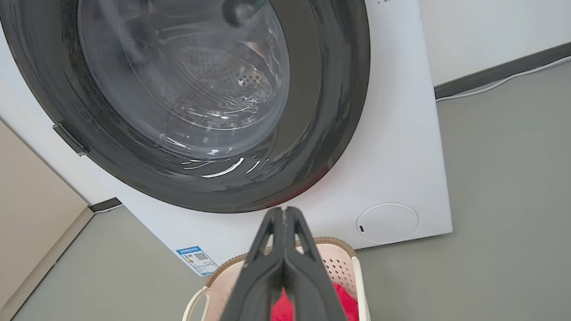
In this photo, of the surface at 115,77 and the surface at 490,20, the one closer to the camera is the surface at 115,77.
Measured point to point, the surface at 396,101 and the surface at 115,77 are 39.3 centimetres apart.
For the surface at 506,123 versus the surface at 19,169, the deeper object is the surface at 19,169.
The z-distance from the camera to the surface at 542,22 is 69.0 centimetres.
The surface at 396,101 is at a depth of 37.0 centimetres.
